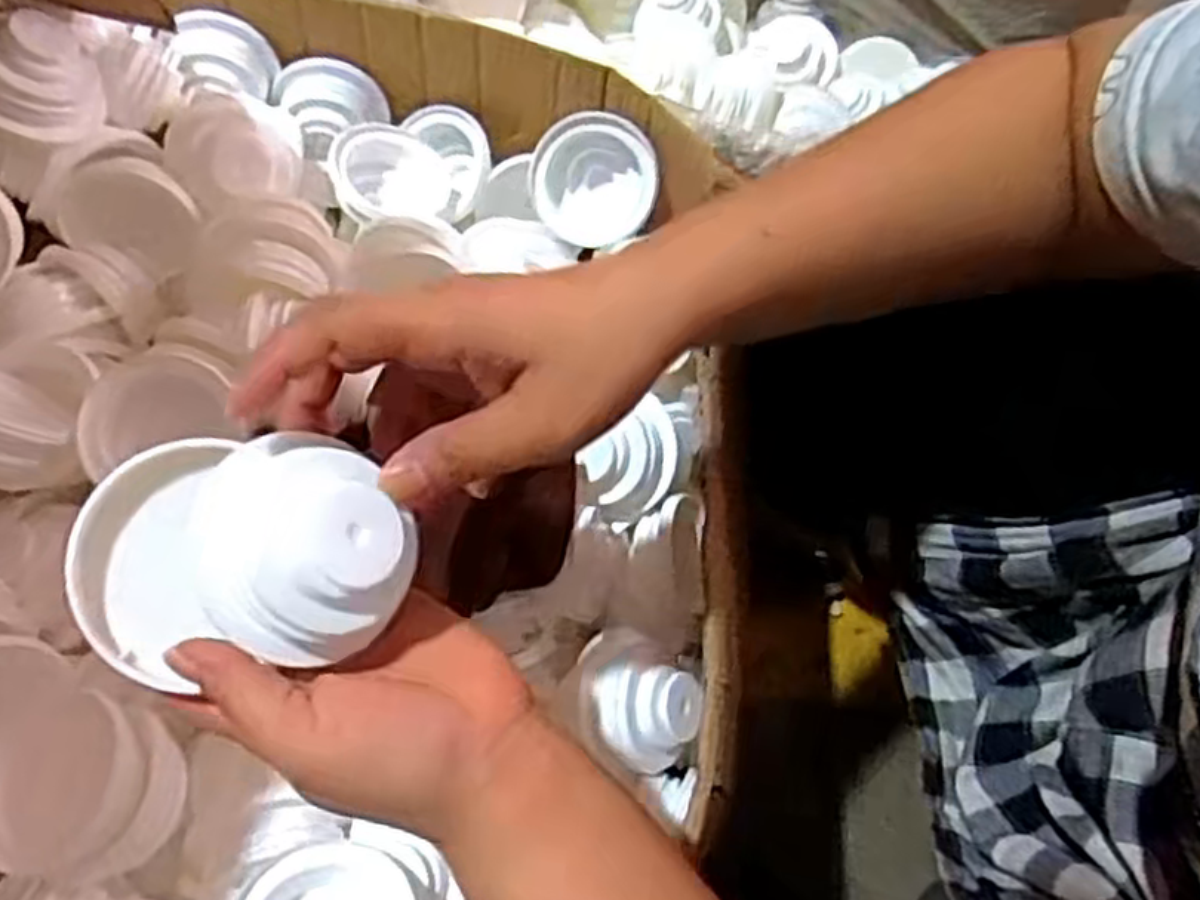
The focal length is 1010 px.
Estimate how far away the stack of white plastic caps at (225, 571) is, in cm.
32.0
